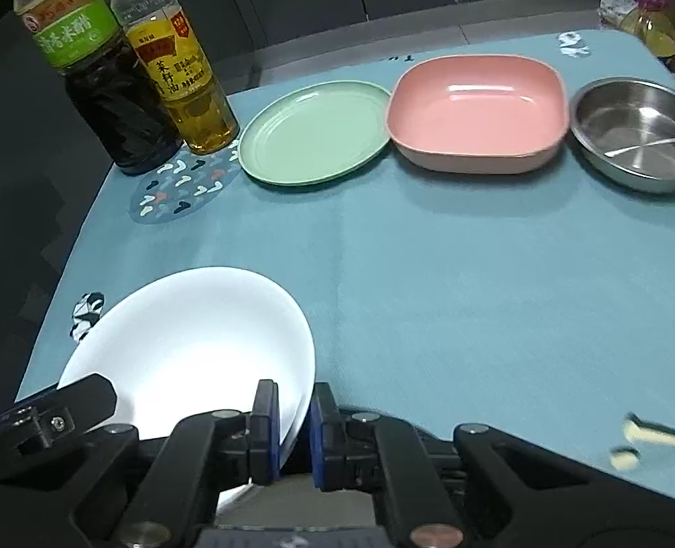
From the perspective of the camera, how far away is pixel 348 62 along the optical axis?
1.530 metres

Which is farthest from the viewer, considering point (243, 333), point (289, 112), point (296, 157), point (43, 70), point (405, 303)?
point (43, 70)

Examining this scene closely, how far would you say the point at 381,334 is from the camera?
29.7 centimetres

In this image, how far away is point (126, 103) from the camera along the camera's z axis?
424mm

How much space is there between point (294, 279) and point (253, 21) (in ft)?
4.726

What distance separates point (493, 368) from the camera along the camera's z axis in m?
0.265

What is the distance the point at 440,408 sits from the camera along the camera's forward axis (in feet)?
0.848

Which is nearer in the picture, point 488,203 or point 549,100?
point 488,203

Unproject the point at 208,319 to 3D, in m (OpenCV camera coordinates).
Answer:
(-0.048, 0.017, 0.182)

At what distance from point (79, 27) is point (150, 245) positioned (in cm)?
20.8

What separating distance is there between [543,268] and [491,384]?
85mm

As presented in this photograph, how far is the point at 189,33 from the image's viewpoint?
38.7 centimetres

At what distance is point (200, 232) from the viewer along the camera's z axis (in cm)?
39.7

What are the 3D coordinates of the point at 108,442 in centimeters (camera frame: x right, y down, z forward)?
(-4.2, 3.1, 8.1)

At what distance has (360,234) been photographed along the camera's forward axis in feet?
1.153

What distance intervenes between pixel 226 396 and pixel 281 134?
325 mm

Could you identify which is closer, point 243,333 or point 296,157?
point 243,333

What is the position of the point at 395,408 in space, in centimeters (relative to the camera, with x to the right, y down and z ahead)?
(3.3, 7.3, 26.5)

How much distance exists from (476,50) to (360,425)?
46.4cm

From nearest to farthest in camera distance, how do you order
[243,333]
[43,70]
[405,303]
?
[243,333] < [405,303] < [43,70]

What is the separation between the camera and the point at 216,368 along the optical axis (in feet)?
0.590

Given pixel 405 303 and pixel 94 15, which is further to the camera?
pixel 94 15
